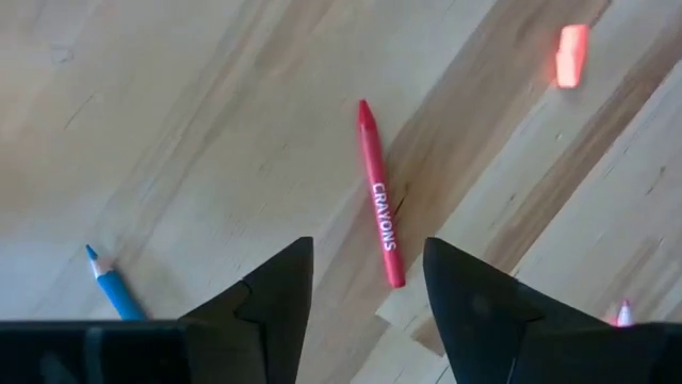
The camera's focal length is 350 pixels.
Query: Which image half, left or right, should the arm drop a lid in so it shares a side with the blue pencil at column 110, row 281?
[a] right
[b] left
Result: b
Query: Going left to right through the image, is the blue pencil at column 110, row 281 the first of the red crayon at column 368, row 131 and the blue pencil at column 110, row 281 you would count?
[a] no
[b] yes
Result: b
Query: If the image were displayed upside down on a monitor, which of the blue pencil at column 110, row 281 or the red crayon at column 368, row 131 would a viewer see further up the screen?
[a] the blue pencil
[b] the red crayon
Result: a
